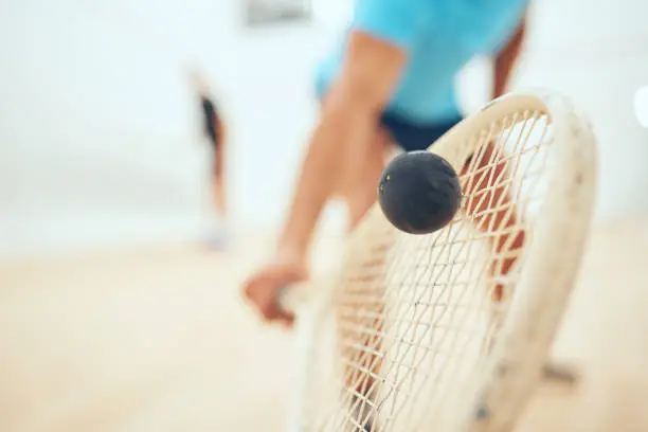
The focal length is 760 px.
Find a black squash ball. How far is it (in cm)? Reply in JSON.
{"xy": [419, 192], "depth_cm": 35.8}
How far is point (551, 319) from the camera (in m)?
0.328
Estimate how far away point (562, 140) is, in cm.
34.3
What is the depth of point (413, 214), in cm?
35.9
